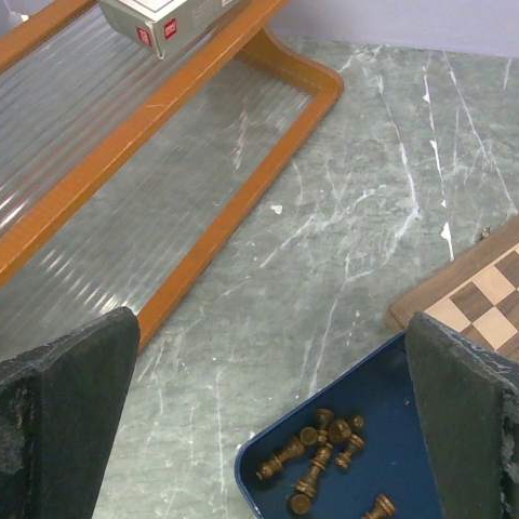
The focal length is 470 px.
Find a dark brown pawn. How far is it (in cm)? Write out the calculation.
Location: (292, 451)
Edge pixels: (256, 475), (301, 443)
Apparent size = √((301 − 256)² + (475 − 443)²) = 55 px
Real size ≈ 4.1 cm
Distance = focal length × real size ÷ apparent size = 470 × 4.1 ÷ 55 = 35.0 cm
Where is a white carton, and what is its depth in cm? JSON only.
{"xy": [161, 22], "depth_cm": 32.7}
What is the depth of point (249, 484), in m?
0.356
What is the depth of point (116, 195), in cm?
47.6
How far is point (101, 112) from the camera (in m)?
0.335
